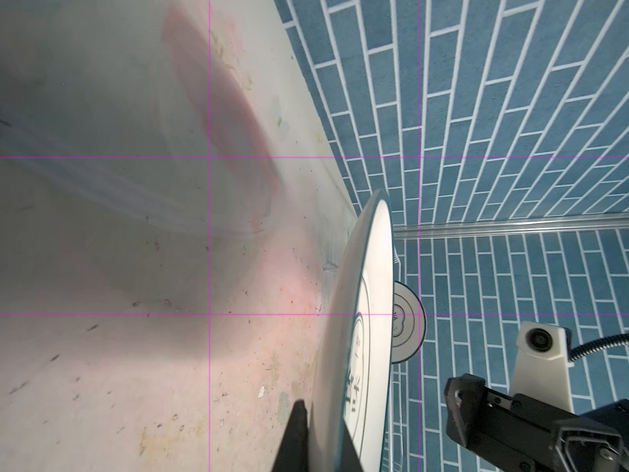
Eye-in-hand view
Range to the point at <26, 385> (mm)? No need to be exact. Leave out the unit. 100
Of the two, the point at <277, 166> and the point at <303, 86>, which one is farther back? point at <303, 86>
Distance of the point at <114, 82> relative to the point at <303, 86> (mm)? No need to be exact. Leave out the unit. 300
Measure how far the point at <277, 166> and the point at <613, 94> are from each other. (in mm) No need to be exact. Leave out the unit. 521
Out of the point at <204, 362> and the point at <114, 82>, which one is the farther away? point at <204, 362>
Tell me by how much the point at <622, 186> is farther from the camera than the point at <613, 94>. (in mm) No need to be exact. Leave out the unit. 184
